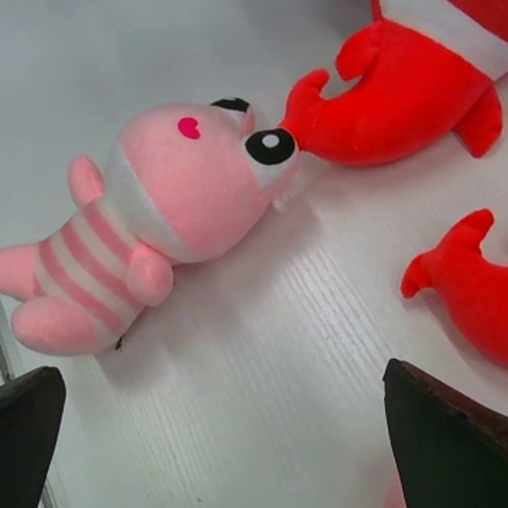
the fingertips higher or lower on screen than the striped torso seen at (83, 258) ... Lower
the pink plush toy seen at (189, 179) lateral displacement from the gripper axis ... Left: 22 millimeters
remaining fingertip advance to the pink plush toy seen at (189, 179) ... 162 millimeters
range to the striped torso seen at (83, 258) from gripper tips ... 199 millimeters
